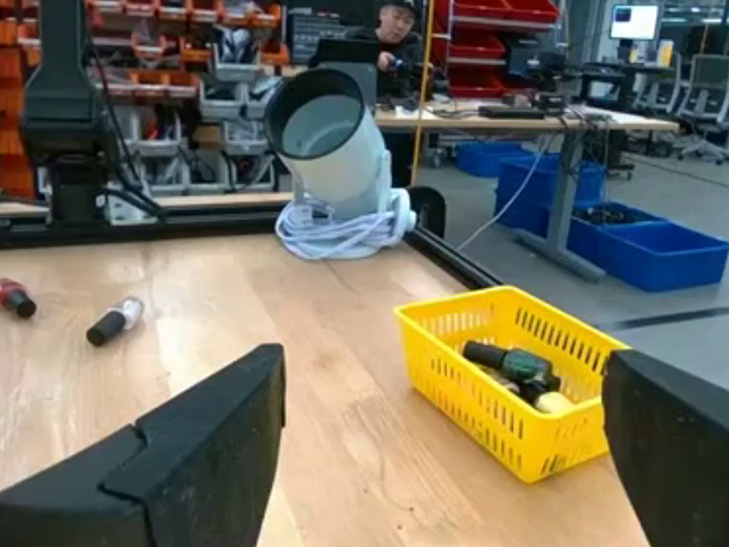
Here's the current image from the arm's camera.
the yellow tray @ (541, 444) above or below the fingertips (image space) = Below.
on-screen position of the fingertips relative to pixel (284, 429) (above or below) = Above.
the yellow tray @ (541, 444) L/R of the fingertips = Right.
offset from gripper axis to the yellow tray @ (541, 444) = Right 0.078 m, then down 0.158 m.
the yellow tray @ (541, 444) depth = 0.344 m.
